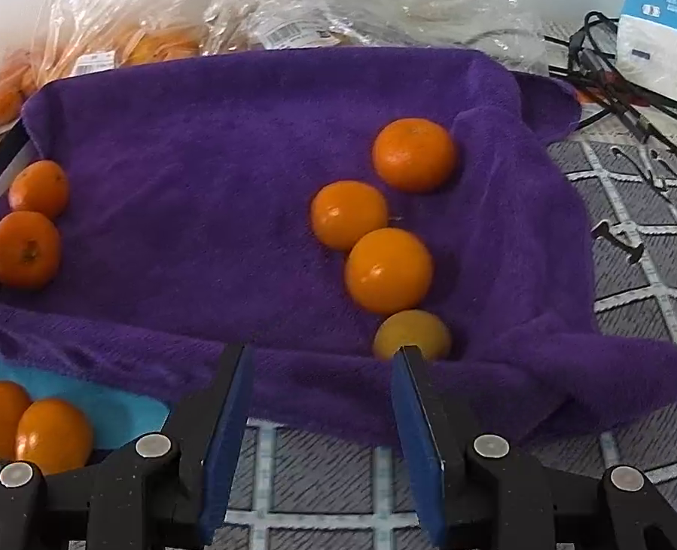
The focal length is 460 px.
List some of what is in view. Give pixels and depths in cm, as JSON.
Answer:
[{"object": "blue paper", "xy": [132, 414], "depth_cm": 17.5}, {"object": "tissue pack", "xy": [671, 44], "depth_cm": 24.0}, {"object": "purple towel", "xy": [223, 150], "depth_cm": 26.3}]

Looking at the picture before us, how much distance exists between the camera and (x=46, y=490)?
65 millimetres

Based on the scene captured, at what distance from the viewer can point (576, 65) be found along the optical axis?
11.89 inches

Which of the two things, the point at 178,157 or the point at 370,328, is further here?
the point at 178,157

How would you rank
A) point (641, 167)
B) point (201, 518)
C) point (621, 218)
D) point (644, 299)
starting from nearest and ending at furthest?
1. point (201, 518)
2. point (644, 299)
3. point (621, 218)
4. point (641, 167)

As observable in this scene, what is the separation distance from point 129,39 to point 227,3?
0.285 feet

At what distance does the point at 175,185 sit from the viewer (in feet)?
0.815

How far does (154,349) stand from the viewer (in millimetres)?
153

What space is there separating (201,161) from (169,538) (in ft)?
0.750

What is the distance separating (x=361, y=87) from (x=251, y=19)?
10.6cm

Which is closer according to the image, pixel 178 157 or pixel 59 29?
pixel 178 157

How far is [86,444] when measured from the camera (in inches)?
6.20

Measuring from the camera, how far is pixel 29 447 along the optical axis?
142 mm

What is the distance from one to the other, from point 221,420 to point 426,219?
0.154 m

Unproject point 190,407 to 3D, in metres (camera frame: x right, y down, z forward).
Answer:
(-0.030, 0.028, 0.090)

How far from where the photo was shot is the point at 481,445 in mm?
80

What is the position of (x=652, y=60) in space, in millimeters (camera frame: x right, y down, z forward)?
(236, -153, 259)

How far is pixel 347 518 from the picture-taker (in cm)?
14.5
